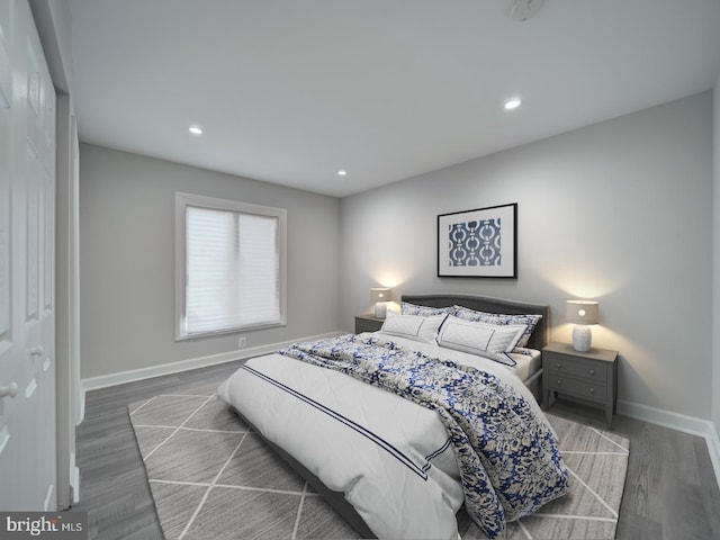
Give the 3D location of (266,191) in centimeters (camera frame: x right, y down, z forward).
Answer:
(-138, -115, 461)

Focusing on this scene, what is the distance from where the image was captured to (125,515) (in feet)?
5.38

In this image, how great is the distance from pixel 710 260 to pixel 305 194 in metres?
4.60

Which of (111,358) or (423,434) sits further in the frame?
(111,358)

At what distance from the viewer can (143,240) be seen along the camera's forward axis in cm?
362

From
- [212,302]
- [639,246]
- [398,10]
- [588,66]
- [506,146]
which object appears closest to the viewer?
[398,10]

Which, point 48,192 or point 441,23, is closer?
point 48,192

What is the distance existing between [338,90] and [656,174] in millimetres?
2680

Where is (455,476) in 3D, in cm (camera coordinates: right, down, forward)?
(49, 106, 160)

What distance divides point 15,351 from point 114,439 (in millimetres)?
1946

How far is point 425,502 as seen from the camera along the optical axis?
4.39ft

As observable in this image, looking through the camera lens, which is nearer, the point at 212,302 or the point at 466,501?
the point at 466,501

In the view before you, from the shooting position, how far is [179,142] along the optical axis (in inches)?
127

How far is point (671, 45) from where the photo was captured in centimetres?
189

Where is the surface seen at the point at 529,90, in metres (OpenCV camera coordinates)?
(1.27, -1.35, 2.35)

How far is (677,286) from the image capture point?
2.49 metres

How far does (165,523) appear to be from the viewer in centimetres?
157

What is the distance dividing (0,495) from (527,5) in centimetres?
272

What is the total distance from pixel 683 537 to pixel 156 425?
132 inches

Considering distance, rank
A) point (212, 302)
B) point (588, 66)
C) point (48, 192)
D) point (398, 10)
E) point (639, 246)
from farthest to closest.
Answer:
point (212, 302) → point (639, 246) → point (588, 66) → point (398, 10) → point (48, 192)

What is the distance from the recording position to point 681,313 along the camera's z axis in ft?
8.13

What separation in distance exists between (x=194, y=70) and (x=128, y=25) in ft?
1.33

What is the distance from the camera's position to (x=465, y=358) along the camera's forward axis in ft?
8.95
